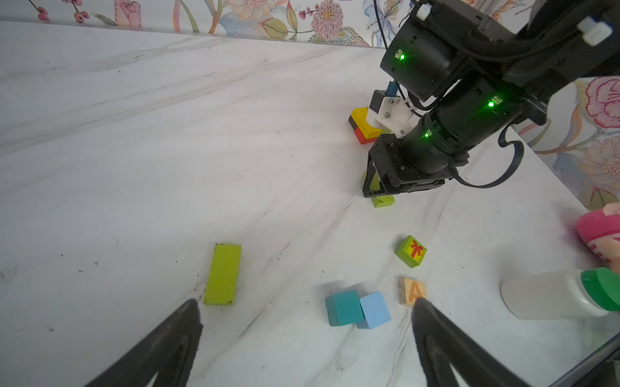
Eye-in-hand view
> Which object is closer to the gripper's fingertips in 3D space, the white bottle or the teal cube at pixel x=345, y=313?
The teal cube
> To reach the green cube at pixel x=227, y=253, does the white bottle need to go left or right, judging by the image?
Left
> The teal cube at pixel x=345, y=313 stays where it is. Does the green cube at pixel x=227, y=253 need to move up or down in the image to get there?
Down
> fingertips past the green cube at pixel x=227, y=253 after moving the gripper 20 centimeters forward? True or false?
True
